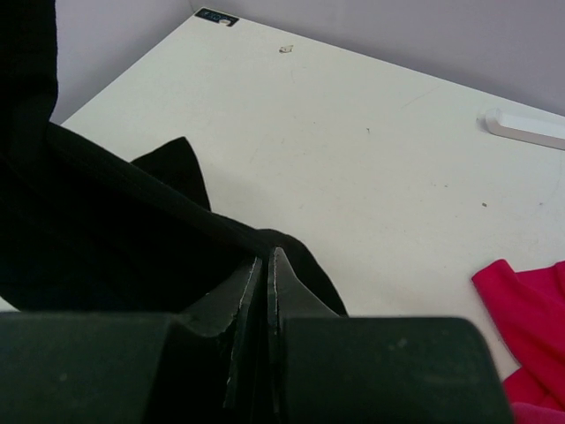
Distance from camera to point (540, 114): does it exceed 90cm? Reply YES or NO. NO
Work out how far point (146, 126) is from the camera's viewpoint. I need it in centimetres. around 61.8cm
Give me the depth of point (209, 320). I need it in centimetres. around 7.4cm
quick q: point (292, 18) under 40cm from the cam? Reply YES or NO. NO
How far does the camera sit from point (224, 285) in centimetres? around 10.0cm
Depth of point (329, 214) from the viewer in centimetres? around 49.2cm
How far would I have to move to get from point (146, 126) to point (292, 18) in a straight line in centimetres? around 36.8cm
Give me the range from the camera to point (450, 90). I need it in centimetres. around 58.7cm
